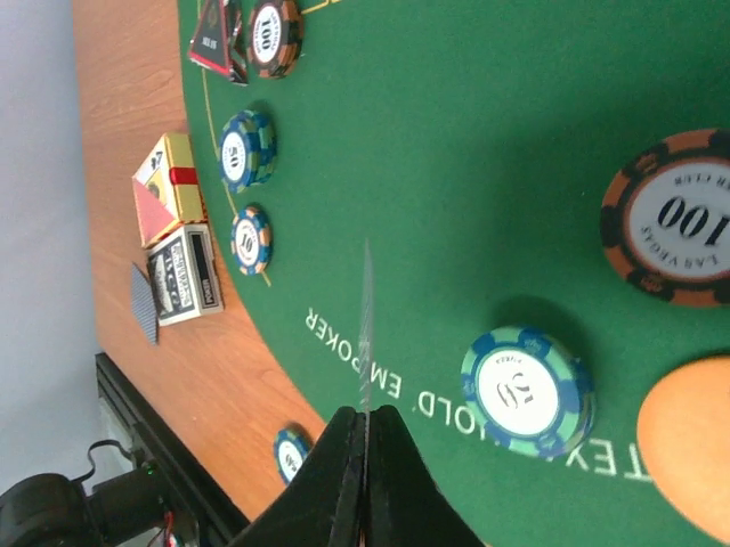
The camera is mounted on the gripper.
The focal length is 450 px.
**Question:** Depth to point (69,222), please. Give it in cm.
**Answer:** Point (69,222) is at a depth of 62.6 cm.

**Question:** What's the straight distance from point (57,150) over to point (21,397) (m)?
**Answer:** Point (57,150) and point (21,397) are 0.354 m apart.

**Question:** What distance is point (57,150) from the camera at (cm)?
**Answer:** The camera is separated from point (57,150) by 60.0 cm.

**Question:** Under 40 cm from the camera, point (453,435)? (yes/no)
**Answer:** Yes

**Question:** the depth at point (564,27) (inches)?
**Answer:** Point (564,27) has a depth from the camera of 5.1 in.

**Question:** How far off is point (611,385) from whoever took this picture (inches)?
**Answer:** The distance from the camera to point (611,385) is 5.1 in.

